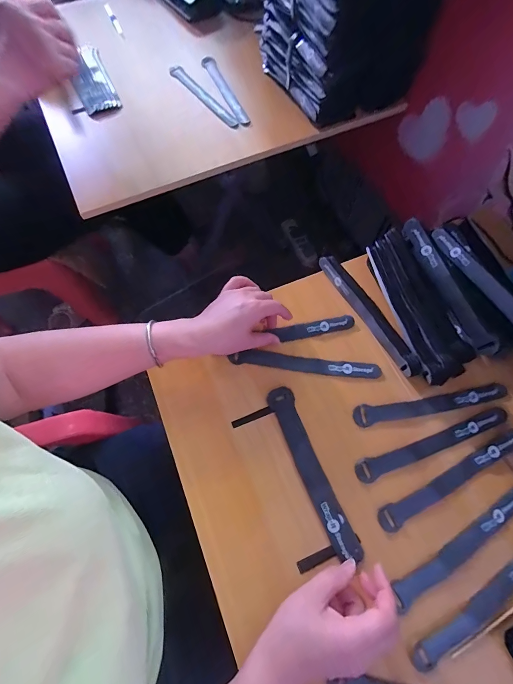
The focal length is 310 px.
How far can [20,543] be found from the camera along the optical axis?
6.60 inches

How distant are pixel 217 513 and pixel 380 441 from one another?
20.8 centimetres

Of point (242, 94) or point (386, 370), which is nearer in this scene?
point (386, 370)

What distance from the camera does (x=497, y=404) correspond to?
15.52 inches

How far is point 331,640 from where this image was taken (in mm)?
258

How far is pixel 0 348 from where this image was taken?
0.31 meters

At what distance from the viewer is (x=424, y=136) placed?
636mm

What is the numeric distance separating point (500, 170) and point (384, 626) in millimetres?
652

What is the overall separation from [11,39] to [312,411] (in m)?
0.66

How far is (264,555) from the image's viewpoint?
13.17 inches

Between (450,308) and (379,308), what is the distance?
0.09m

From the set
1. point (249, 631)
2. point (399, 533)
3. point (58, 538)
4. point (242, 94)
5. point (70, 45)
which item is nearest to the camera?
point (58, 538)

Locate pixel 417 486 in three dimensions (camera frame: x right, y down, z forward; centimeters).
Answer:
(18.4, 16.5, 35.4)

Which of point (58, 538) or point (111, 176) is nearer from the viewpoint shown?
point (58, 538)

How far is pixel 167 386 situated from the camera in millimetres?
380

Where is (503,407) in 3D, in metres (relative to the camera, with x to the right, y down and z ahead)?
(0.314, 0.084, 0.394)

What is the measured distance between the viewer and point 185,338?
0.35 meters

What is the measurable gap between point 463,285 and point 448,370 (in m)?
0.15

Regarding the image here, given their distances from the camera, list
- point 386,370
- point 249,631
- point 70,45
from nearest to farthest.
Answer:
point 249,631
point 386,370
point 70,45

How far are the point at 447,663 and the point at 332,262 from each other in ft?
1.51

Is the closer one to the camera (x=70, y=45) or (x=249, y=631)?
(x=249, y=631)

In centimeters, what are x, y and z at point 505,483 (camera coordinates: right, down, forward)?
(28.9, 16.5, 36.1)

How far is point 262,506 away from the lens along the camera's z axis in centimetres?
35.9
